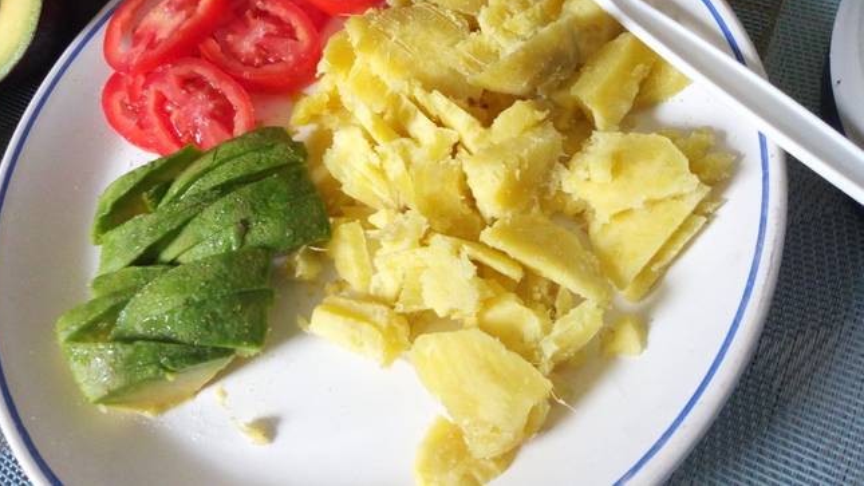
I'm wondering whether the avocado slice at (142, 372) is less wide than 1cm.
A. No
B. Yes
A.
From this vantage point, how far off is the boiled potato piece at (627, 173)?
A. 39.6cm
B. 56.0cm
A.
